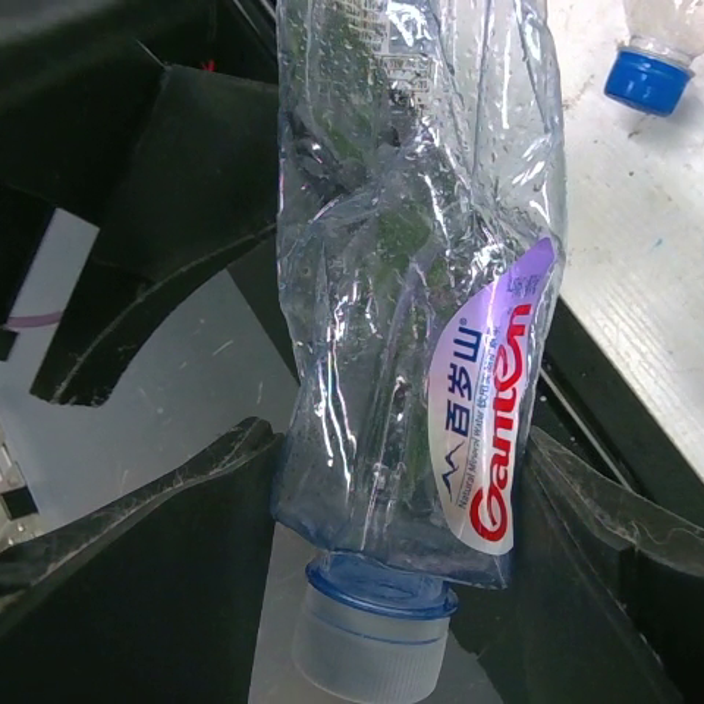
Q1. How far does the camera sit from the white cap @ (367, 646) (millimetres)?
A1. 111 mm, roughly.

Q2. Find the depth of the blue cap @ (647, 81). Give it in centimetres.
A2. Maybe 24.8 cm.

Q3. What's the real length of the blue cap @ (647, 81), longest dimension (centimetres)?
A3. 2.9 cm.

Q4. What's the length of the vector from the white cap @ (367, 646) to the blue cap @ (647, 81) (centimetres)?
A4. Best guess: 23.2 cm.

